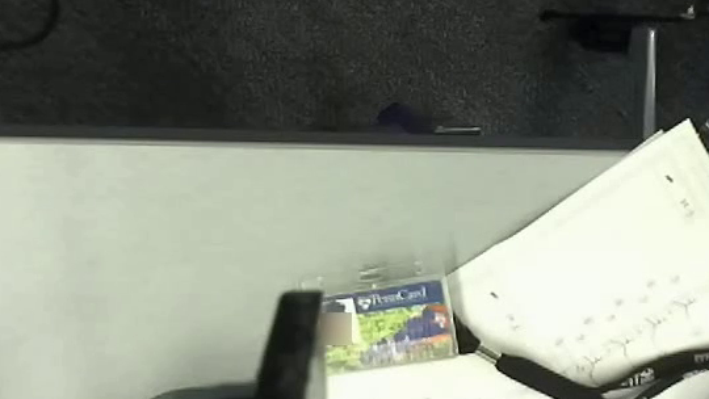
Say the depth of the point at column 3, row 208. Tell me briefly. 56.6 centimetres from the camera.
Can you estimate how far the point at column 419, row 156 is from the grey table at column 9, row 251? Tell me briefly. Looks like 24.8 centimetres.
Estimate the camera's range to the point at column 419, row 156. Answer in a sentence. I'd say 57.7 centimetres.
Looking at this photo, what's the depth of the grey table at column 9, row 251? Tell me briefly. Around 57.6 centimetres.
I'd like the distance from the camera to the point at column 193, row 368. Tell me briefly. Roughly 61.4 centimetres.
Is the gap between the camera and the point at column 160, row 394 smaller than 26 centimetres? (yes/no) no
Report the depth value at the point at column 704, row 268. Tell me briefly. About 61.7 centimetres.
